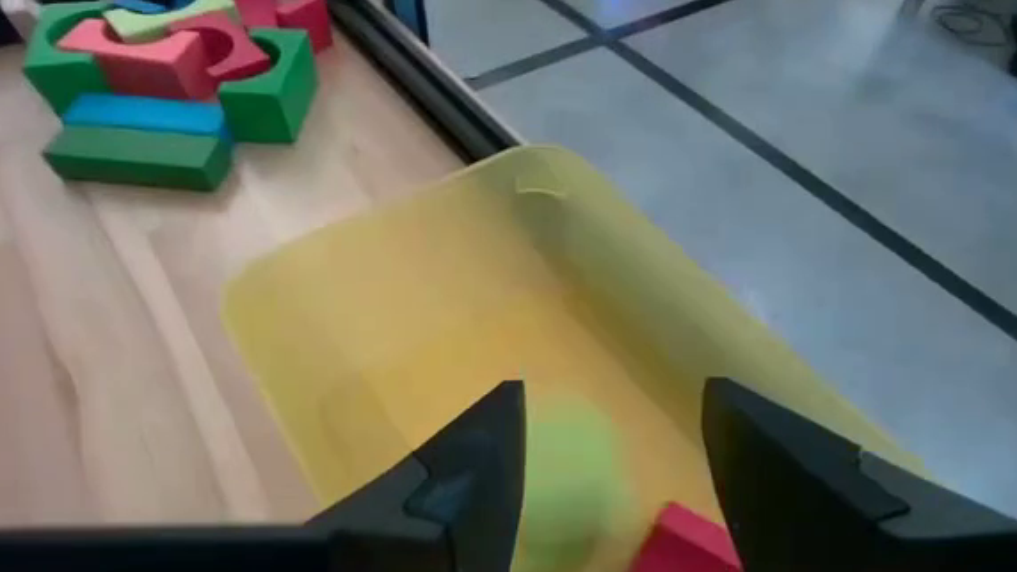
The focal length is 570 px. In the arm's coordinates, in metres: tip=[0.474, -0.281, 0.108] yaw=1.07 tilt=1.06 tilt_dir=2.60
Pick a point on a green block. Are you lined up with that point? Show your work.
Green block: at (573, 485)
Spot straight below the gripper: (567, 564)
Gap right in the picture ≈ 0.002 m
Gap up in the picture ≈ 0.024 m
Picture right, in the arm's axes = (cos(yaw), sin(yaw)) = (cos(1.07), sin(1.07)) = (0.480, 0.877)
Picture up, in the arm's axes = (-sin(yaw), cos(yaw)) = (-0.877, 0.480)
Move = gap right × picture right + gap up × picture up = 0.002 × (0.480, 0.877) + 0.024 × (-0.877, 0.480) = (-0.020, 0.013) m
Target = tip + move = (0.474, -0.281) + (-0.020, 0.013) = (0.454, -0.268) m
Length of the move = √((-0.020)² + 0.013²) = 0.024 m
Lined up (within 0.02 m)? 0.024 ≥ 0.02, so no
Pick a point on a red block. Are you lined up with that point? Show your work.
Red block: at (680, 556)
Spot straight below the gripper: (567, 564)
Gap right in the picture ≈ 0.031 m
Gap up in the picture ≈ -0.004 m
Picture right, in the arm's axes = (cos(yaw), sin(yaw)) = (cos(1.07), sin(1.07)) = (0.480, 0.877)
Picture up, in the arm's axes = (-sin(yaw), cos(yaw)) = (-0.877, 0.480)
Move = gap right × picture right + gap up × picture up = 0.031 × (0.480, 0.877) + (-0.004) × (-0.877, 0.480) = (0.018, 0.025) m
Target = tip + move = (0.474, -0.281) + (0.018, 0.025) = (0.492, -0.256) m
Length of the move = √(0.018² + 0.025²) = 0.031 m
Lined up (within 0.02 m)? 0.031 ≥ 0.02, so no
